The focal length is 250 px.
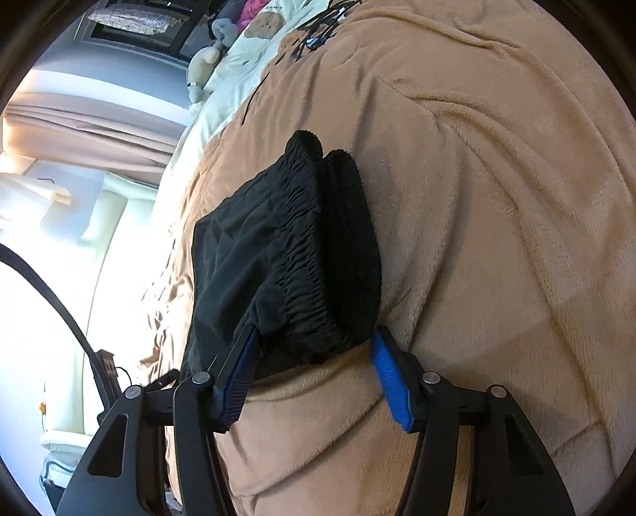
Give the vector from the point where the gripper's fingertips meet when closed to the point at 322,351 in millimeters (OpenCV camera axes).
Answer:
(1, -1, -17)

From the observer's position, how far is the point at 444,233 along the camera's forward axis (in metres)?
0.107

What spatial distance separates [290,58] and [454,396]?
0.538 m

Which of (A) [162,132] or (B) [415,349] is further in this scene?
(A) [162,132]

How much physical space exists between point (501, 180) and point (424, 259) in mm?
55

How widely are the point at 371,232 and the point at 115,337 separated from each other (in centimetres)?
138.7

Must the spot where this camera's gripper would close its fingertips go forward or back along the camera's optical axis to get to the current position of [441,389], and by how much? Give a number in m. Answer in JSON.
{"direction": "back", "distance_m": 0.062}

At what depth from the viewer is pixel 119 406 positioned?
5.2cm

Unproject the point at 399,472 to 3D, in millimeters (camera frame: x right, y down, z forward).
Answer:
(41, 99, 91)

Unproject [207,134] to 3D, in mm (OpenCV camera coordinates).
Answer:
(-361, -463, 682)

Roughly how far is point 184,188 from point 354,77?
0.822 m

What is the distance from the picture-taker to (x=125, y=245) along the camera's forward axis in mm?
1186

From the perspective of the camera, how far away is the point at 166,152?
1.223 metres

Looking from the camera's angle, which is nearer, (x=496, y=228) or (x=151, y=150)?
(x=496, y=228)

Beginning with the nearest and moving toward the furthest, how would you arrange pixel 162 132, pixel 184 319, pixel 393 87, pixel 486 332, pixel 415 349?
pixel 486 332
pixel 415 349
pixel 393 87
pixel 184 319
pixel 162 132

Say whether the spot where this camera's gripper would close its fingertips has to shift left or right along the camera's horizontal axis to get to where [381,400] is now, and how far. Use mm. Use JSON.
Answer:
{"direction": "right", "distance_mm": 32}

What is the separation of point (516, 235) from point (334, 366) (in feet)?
0.387

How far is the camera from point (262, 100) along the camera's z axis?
15.10 inches

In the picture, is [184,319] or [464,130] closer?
[464,130]

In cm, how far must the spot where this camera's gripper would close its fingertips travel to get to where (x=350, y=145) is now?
14.3

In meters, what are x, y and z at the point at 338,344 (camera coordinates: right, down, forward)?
(0.010, 0.031, 0.107)

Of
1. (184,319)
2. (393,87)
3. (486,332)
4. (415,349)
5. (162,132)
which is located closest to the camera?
(486,332)

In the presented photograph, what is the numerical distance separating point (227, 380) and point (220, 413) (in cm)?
1.4

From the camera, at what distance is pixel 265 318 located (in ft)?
0.382

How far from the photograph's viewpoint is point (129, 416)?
5.0cm

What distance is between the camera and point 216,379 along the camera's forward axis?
74 millimetres

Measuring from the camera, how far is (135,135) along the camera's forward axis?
103.3 centimetres
